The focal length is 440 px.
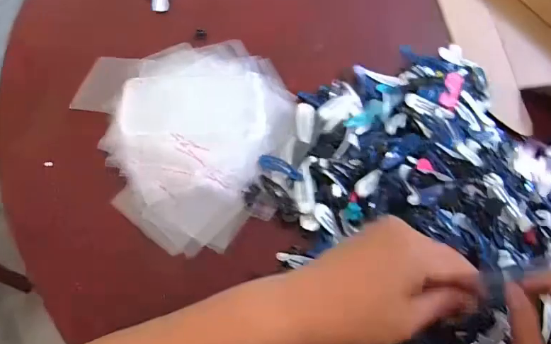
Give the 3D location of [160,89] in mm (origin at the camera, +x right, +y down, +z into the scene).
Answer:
(-111, -83, 415)

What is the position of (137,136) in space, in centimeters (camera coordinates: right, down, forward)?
(-12.8, -3.5, 39.2)

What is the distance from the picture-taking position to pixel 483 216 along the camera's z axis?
33.4cm

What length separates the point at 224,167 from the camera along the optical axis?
383mm

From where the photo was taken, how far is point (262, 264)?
35.4cm

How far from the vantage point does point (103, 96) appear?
41.6cm

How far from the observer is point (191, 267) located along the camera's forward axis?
13.82 inches

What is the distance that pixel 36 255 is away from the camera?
350mm

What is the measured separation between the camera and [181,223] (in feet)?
1.192

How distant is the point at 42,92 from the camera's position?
1.397ft

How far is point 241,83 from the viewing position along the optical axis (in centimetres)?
42.8
